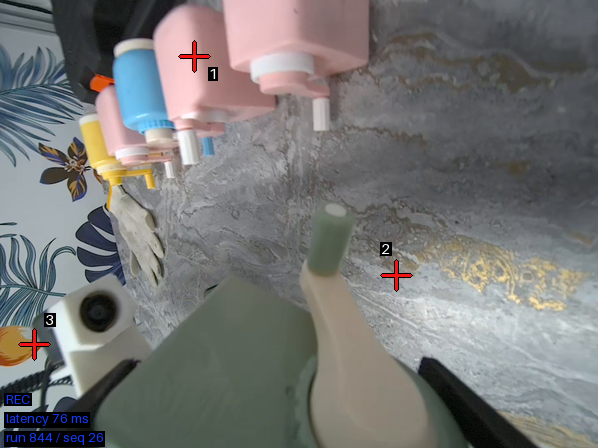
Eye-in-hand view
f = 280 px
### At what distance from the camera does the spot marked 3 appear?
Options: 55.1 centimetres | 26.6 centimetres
55.1 centimetres

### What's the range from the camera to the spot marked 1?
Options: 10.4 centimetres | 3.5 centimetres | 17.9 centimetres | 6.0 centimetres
17.9 centimetres

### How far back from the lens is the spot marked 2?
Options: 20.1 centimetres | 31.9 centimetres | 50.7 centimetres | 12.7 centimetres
20.1 centimetres

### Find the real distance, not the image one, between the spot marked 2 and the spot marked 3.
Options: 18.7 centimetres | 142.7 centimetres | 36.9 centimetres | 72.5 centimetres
72.5 centimetres

